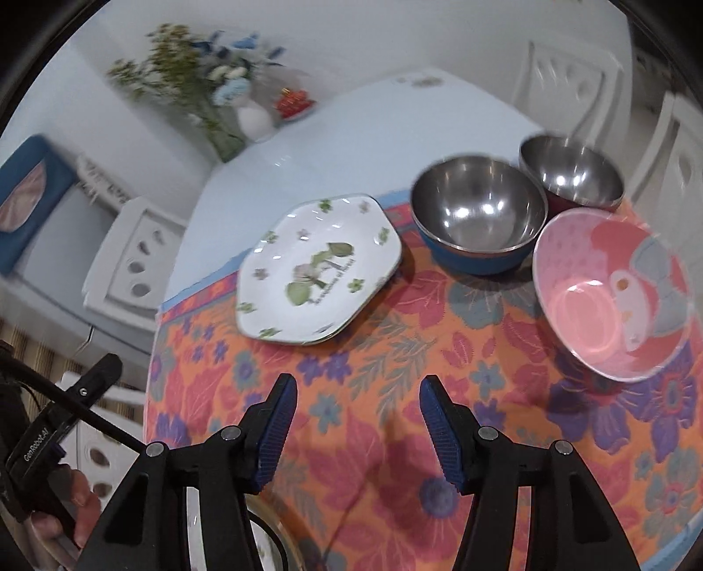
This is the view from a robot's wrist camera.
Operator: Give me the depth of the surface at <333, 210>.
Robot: ~30.2 cm
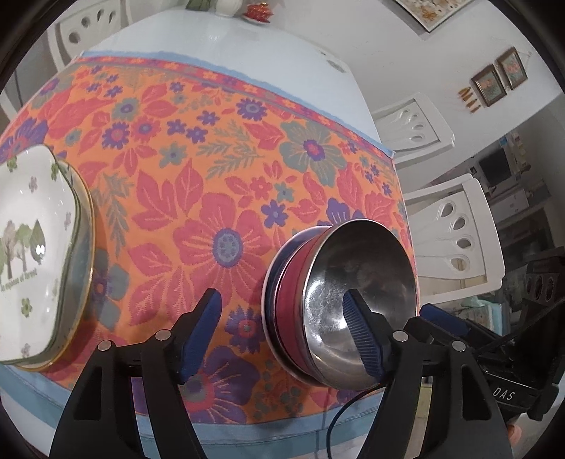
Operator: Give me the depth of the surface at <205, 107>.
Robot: ~24.8 cm
